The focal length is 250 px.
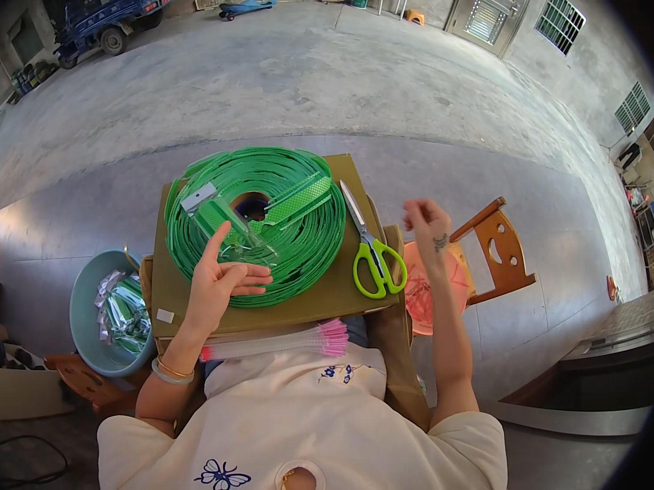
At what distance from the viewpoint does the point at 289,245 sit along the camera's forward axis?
397mm

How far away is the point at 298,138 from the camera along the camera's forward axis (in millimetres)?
1188

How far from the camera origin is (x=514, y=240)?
0.52 m

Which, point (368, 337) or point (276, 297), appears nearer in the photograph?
point (276, 297)

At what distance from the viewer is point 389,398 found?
13.88 inches

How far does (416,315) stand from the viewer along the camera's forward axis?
2.129 feet

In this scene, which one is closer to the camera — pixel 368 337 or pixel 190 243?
pixel 190 243

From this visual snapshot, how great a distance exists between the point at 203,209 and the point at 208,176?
9.6 centimetres

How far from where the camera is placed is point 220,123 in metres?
1.21

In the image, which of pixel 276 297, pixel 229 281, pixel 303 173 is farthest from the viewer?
pixel 303 173

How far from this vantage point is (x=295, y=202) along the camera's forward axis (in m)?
0.41

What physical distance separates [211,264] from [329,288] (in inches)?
8.26

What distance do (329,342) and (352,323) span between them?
10.4 centimetres

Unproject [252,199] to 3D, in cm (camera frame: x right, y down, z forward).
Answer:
(-13.3, -8.2, 43.2)

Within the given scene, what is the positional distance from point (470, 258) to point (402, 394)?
98.2 centimetres

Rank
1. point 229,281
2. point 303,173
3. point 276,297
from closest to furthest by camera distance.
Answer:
point 229,281 < point 276,297 < point 303,173

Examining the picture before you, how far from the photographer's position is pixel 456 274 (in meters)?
0.64

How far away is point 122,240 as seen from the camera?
944 mm

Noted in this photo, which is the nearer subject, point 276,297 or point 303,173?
point 276,297

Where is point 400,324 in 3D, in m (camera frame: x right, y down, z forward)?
(0.146, 0.154, 0.458)

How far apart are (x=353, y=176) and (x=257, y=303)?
12.97 inches

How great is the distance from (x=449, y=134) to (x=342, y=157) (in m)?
1.25

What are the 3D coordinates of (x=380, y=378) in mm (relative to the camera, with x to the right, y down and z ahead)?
(94, 223, 373)
